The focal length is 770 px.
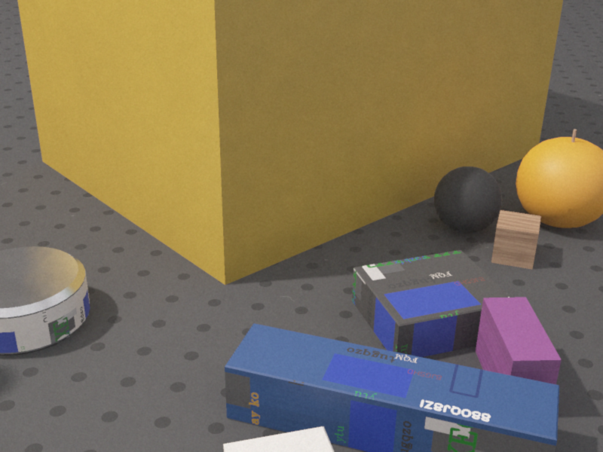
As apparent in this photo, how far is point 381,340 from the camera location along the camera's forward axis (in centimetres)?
49.2

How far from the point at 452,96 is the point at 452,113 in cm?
1.6

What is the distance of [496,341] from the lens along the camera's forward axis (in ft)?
1.453

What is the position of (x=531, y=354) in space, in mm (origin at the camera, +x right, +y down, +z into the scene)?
(126, 70, 418)

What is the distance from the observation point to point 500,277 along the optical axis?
1.863ft

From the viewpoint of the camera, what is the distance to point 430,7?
59.6 cm

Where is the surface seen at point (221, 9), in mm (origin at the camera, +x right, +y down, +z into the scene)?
(-49, -132, 466)

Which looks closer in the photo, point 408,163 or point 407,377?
point 407,377

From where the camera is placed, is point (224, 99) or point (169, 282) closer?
point (224, 99)

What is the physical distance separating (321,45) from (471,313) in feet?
0.689

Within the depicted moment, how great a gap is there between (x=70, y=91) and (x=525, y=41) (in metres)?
0.410

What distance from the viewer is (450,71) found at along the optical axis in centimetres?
64.2

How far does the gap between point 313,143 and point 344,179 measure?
51 mm

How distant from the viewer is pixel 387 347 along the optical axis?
0.484 metres

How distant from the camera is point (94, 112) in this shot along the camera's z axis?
630 millimetres

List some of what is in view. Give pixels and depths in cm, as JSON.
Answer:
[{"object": "block", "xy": [515, 341], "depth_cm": 42.9}, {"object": "cube", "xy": [515, 239], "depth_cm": 57.3}, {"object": "box", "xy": [384, 397], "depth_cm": 39.0}]

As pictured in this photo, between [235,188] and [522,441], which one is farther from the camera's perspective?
[235,188]

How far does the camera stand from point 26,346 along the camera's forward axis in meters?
0.472
